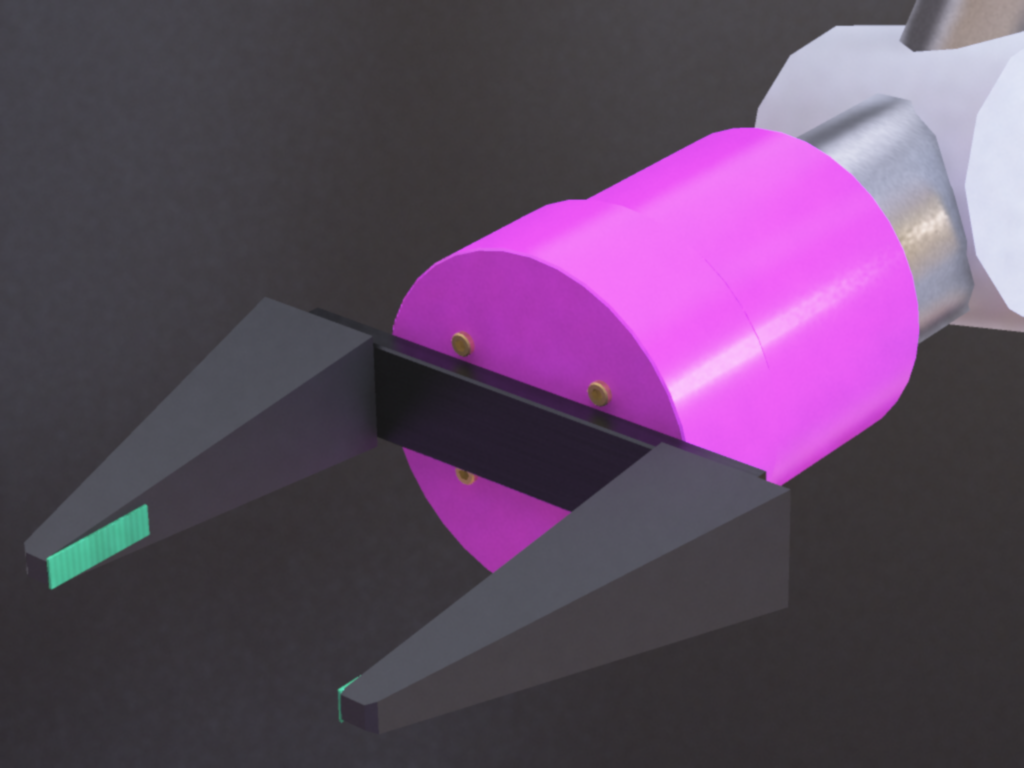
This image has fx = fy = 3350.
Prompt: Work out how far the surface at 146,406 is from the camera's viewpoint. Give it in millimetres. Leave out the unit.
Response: 898

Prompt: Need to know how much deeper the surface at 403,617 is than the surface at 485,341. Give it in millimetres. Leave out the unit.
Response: 298

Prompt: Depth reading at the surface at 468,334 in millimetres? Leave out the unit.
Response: 653

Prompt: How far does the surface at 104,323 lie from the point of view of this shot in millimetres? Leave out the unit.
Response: 889

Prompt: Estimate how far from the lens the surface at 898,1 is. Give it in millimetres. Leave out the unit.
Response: 1028

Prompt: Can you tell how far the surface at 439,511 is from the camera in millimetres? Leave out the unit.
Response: 678

